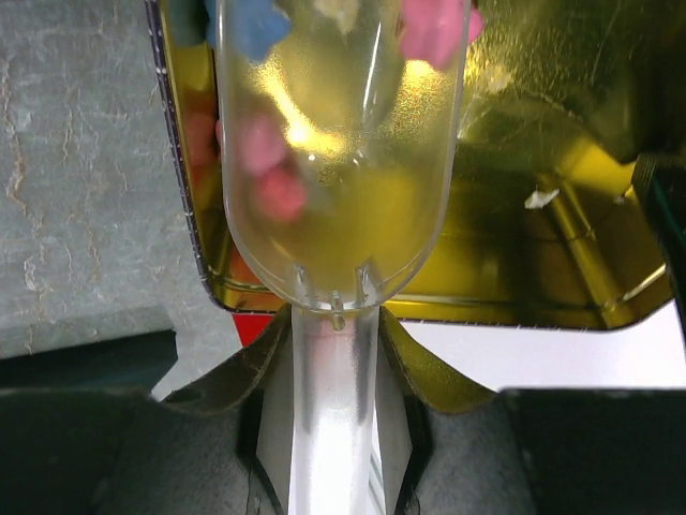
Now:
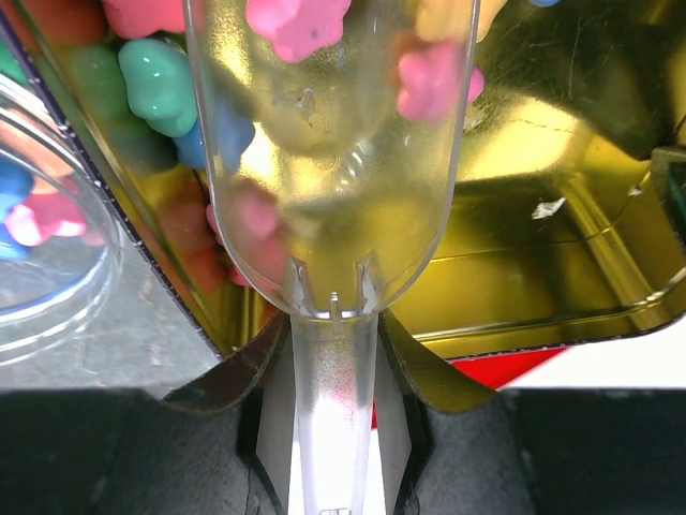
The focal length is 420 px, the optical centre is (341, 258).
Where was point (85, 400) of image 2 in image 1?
on the gripper
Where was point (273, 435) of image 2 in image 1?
on the gripper
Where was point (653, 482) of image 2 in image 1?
on the gripper
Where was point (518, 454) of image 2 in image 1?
on the gripper
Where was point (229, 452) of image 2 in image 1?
on the gripper
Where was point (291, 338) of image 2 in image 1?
on the gripper
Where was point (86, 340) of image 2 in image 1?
out of view
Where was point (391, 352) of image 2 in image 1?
on the gripper
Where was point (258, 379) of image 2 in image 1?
on the gripper
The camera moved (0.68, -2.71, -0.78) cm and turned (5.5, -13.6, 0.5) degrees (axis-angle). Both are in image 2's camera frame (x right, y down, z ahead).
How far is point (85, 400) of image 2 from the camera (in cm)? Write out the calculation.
Same point in image 1: it moves with the camera, so can't triangulate
Estimated depth: about 3.4 cm
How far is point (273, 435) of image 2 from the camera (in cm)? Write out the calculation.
Same point in image 1: it moves with the camera, so can't triangulate
Estimated depth: about 8.7 cm
